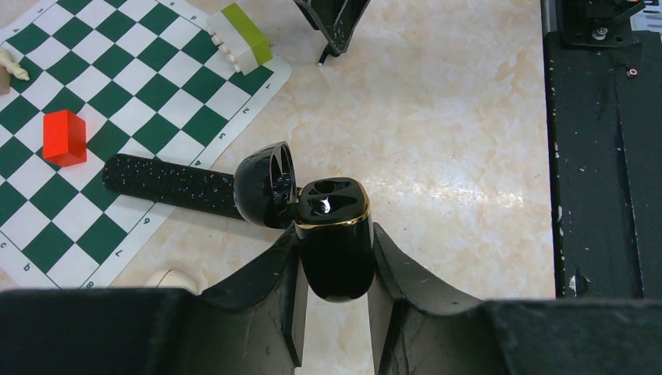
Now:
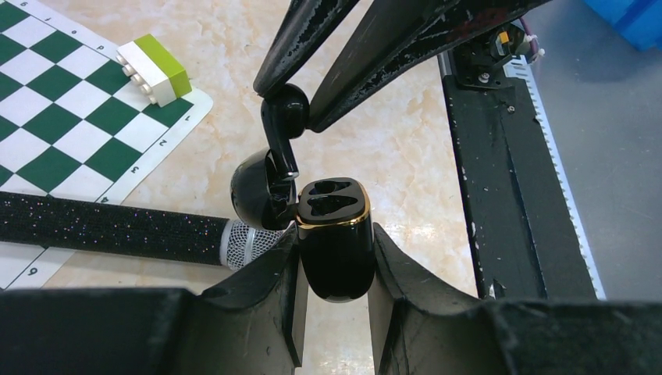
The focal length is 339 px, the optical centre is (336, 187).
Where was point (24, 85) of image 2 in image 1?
[135, 57]
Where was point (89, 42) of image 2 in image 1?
[184, 13]
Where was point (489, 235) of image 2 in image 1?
[578, 222]
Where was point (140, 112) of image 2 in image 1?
[227, 80]
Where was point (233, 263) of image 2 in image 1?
hidden
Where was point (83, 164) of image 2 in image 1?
[180, 130]
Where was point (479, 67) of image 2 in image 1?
[596, 20]
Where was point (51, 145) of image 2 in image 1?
[156, 112]
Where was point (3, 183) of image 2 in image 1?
[123, 145]
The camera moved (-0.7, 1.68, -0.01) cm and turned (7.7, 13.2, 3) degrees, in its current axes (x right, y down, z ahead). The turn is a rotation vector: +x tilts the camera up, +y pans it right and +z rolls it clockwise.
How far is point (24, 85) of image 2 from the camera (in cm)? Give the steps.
In image 1: (135, 57)
Lens distortion: small
Corrected for the turn = (135, 57) rotated by (-7.7, -13.2, -3) degrees = (16, 102)
Shift in y = 102 - 85 = 17 px
Pixels from centre = 102 - 187 = -85 px
Depth = (focal length * move down - pixels from centre * move ahead) / shift = (339 * 1.68 - (-85) * (-0.01)) / 17 = (569.52 - 0.85) / 17 = 568.67 / 17 = 33.5 cm
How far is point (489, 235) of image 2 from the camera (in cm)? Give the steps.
In image 1: (578, 222)
Lens distortion: small
Corrected for the turn = (578, 222) rotated by (-7.7, -13.2, -3) degrees = (481, 252)
Shift in y = 252 - 235 = 17 px
Pixels from centre = 252 - 187 = 65 px
Depth = (focal length * move down - pixels from centre * move ahead) / shift = (339 * 1.68 - 65 * (-0.01)) / 17 = (569.52 - (-0.65)) / 17 = 570.17 / 17 = 33.5 cm
